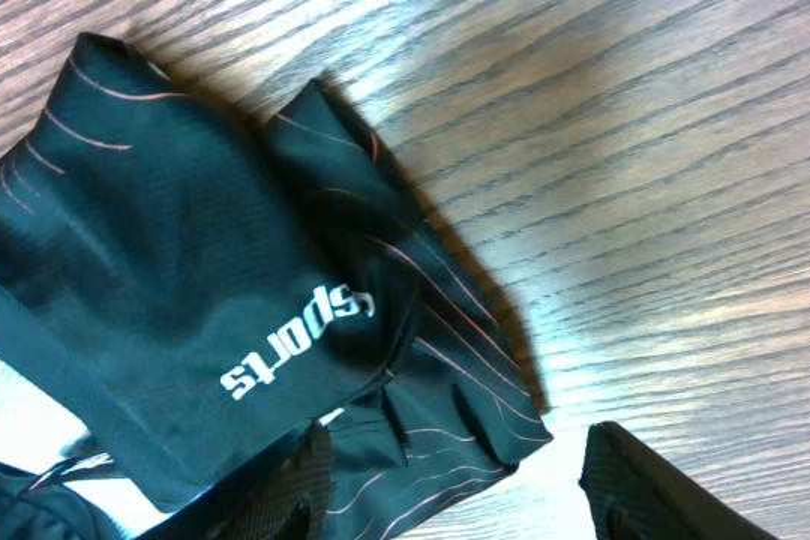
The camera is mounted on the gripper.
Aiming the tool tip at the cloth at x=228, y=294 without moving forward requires 6 centimetres to the left and 1 centimetre up.
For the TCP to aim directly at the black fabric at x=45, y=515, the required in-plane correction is 20 centimetres to the left and 14 centimetres down.
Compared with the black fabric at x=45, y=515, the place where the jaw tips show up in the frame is higher.
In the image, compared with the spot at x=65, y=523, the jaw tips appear higher.
